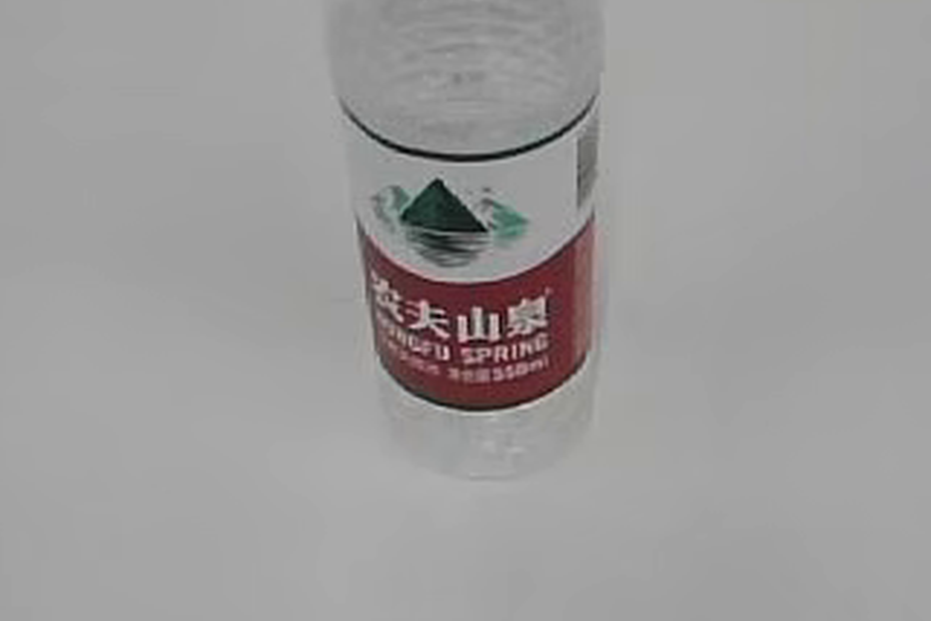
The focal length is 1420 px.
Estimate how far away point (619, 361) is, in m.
0.45
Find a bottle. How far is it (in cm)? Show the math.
Location: (471, 149)
Opposite edges: (349, 146), (598, 146)
Apparent size = 598 - 349 = 249 px
Real size: about 5.9 cm
Distance from the camera = focal length * real size / apparent size = 1420 * 5.9 / 249 = 33.6 cm
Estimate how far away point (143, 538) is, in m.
0.40
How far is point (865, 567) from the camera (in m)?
0.40
